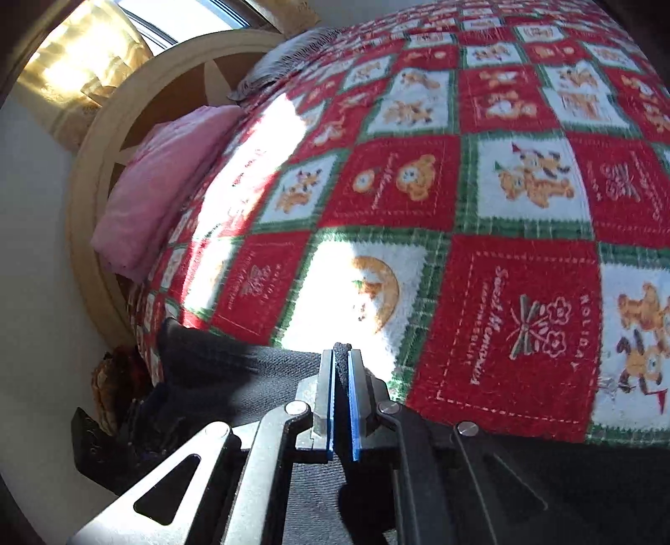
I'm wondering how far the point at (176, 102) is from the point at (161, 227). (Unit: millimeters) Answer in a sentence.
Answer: In the real scene, the point at (161, 227) and the point at (176, 102) are separated by 845 mm, point to point.
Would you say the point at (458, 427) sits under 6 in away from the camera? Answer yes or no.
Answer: yes
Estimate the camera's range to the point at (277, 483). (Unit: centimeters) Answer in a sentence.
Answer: The point at (277, 483) sits 4.7 cm from the camera.
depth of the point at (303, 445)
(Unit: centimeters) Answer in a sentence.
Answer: The distance from the camera to the point at (303, 445) is 6.5 cm.
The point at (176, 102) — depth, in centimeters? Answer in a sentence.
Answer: From where the picture was taken, the point at (176, 102) is about 78.9 cm away.
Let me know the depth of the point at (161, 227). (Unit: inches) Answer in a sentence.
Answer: The depth of the point at (161, 227) is 19.1 in.
